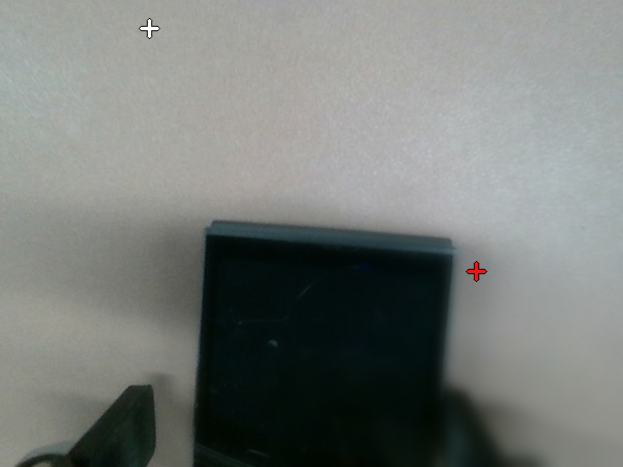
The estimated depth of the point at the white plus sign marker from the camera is 0.158 metres.
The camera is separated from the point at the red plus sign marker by 0.148 metres.
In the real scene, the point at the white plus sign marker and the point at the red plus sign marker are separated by 0.129 metres, point to point.
